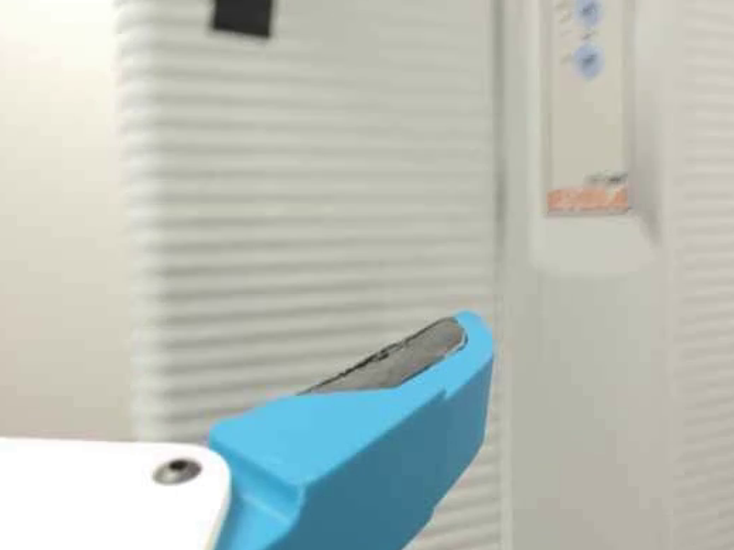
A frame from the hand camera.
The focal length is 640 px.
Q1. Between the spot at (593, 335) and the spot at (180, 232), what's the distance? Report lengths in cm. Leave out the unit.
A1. 14.3

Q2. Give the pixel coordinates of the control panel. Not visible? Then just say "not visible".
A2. (587, 67)

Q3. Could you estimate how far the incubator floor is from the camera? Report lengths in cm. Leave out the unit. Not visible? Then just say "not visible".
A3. not visible

